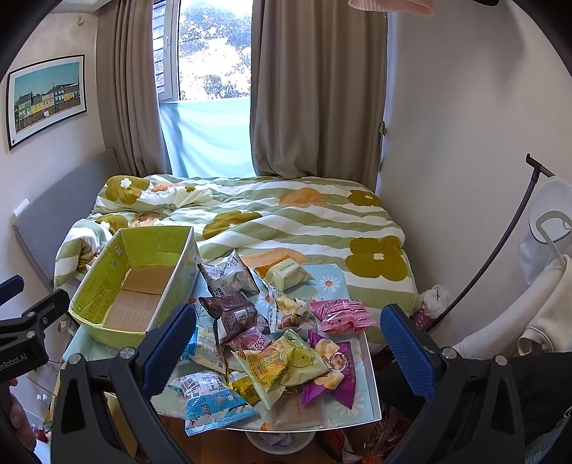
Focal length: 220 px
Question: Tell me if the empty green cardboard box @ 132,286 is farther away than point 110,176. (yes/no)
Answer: No

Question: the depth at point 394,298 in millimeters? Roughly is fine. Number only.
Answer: 765

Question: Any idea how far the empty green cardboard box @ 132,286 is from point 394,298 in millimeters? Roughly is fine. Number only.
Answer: 900

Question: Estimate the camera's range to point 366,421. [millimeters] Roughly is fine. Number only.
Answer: 284

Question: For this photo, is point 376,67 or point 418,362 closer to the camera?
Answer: point 418,362

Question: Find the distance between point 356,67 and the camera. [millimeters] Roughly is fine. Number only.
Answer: 1074

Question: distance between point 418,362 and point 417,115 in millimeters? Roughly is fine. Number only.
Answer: 1405

